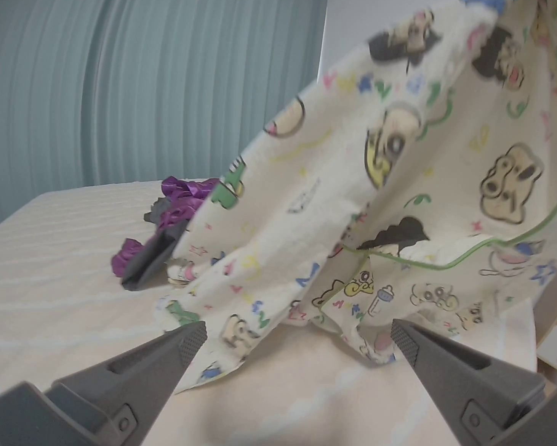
| pixel 277,352 depth estimate | 19 centimeters |
| pixel 161,78 depth estimate | 101 centimeters |
| pixel 201,391 depth estimate | 13 centimeters |
| pixel 409,389 depth estimate | 14 centimeters |
| pixel 205,97 depth estimate | 121 centimeters |
| pixel 209,141 depth estimate | 135 centimeters |
| camera depth of pixel 136,179 | 117 centimeters |
| 3D dist pixel 205,97 to pixel 201,391 | 155 centimeters |
